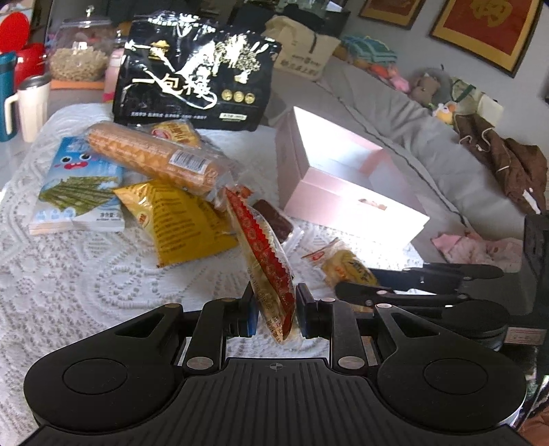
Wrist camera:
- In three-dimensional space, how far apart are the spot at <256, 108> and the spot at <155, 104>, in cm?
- 16.2 cm
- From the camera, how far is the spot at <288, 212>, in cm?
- 29.0 cm
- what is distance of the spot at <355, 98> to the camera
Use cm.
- 147.7 cm
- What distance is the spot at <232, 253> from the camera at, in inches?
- 8.8 in
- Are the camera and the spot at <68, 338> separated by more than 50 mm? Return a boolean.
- true
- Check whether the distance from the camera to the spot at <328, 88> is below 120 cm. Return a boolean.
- false
